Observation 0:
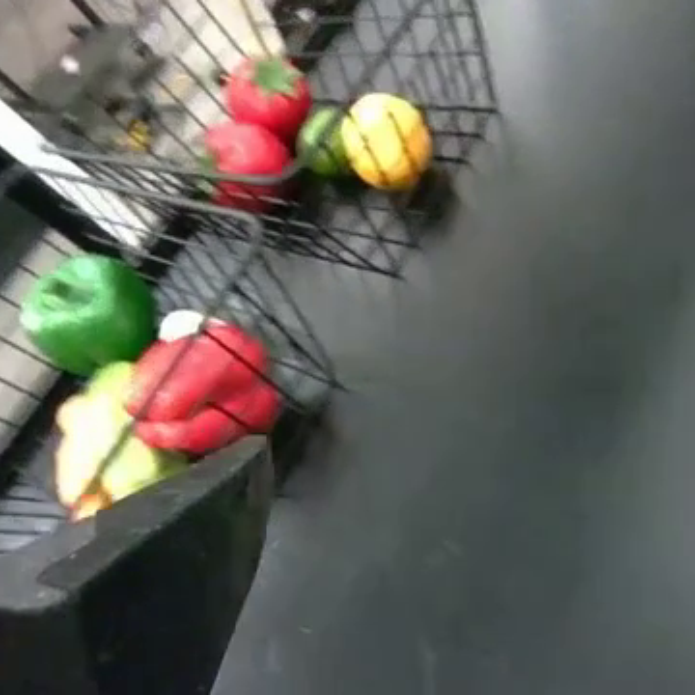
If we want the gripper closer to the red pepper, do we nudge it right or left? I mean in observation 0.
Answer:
left
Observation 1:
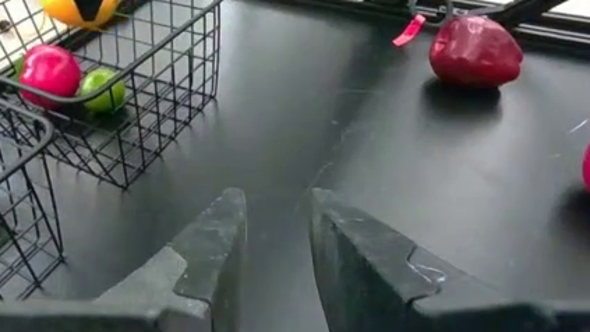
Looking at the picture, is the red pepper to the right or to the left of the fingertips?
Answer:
right
